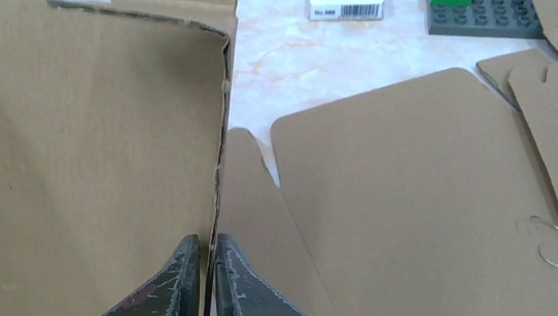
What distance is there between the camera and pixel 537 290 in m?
0.252

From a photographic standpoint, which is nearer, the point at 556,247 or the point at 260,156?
the point at 556,247

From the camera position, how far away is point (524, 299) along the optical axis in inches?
9.82

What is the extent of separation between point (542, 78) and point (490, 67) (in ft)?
0.117

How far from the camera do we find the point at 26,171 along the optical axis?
162 millimetres

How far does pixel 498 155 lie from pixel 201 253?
24.7cm

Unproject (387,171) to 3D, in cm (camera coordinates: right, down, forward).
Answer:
(7.1, 0.9, 30.9)

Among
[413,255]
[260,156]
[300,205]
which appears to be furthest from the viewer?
[260,156]

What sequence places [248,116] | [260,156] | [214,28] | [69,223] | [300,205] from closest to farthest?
[214,28] → [69,223] → [300,205] → [260,156] → [248,116]

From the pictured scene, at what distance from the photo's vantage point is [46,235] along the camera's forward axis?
16.9 cm

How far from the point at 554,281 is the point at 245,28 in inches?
12.52

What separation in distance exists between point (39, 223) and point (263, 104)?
0.220 meters

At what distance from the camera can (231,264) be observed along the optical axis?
0.113 m

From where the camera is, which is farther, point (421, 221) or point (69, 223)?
point (421, 221)

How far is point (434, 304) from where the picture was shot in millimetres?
247

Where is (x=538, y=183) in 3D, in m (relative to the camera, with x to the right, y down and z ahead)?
(0.161, 0.017, 0.299)

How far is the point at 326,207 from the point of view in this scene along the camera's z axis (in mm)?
291

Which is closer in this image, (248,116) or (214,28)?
(214,28)

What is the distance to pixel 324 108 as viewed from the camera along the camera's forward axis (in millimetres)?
351

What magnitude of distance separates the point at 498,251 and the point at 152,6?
234 mm

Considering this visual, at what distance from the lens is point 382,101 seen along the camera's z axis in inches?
13.93

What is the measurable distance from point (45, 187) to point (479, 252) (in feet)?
0.767

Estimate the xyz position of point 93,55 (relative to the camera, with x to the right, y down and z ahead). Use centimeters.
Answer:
(-6.1, -3.4, 14.1)
